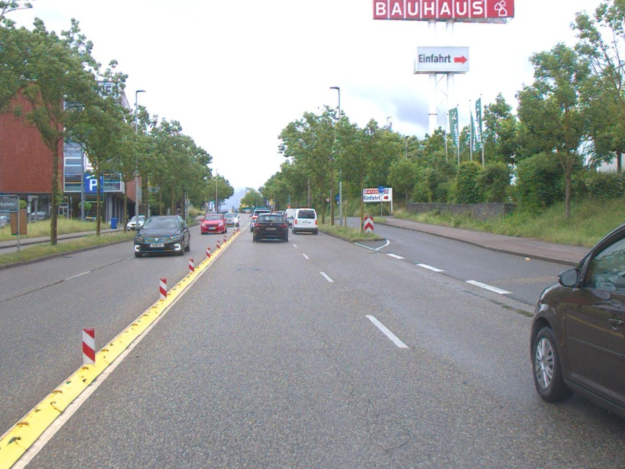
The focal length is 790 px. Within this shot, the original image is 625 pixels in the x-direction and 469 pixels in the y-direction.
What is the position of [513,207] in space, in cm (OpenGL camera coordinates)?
(1177, 152, -4703)

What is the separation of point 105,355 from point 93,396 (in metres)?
0.71

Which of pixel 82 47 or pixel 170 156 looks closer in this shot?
pixel 82 47

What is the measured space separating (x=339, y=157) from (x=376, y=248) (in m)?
19.4

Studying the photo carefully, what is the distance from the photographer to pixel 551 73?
35339 mm

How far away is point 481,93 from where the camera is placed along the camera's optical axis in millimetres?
63416

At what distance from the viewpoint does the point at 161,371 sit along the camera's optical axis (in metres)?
7.77

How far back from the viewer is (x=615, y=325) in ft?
19.1

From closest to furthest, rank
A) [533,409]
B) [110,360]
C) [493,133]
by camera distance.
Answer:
[533,409], [110,360], [493,133]

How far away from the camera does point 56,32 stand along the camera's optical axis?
29.6 meters

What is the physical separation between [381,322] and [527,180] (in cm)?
3423

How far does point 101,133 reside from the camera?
44265 mm

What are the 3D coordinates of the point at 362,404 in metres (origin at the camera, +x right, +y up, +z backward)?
(0.41, -1.34, -6.56)

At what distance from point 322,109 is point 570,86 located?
107ft

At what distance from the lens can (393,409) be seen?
6.35 m

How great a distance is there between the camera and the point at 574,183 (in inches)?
1365

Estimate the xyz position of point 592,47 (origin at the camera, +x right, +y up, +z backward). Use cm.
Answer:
(881, 564, -2522)

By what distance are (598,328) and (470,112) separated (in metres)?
62.2

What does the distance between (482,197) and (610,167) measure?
17515 mm

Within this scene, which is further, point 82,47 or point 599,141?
point 82,47

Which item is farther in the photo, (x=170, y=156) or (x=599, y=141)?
(x=170, y=156)

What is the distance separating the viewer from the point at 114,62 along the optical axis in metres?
35.5

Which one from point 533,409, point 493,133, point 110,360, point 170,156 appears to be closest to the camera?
point 533,409
